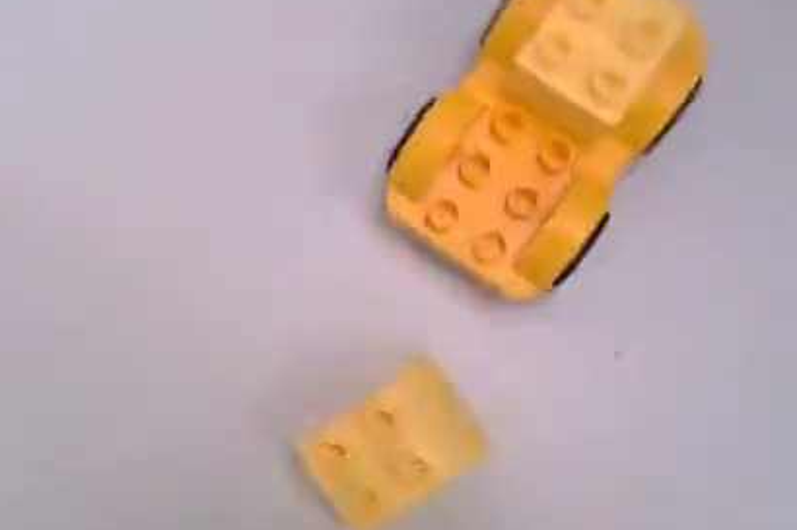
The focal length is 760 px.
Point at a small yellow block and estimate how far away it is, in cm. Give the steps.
Position in the image: (387, 455)
Edges: (325, 493), (462, 400)
Apparent size = √((462 − 325)² + (493 − 400)²) = 166 px
Physical size ≈ 4.6 cm
Depth = focal length × physical size ÷ apparent size = 760 × 4.6 ÷ 166 = 21.1 cm
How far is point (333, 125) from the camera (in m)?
0.237
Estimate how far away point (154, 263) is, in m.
0.236
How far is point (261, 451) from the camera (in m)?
0.231
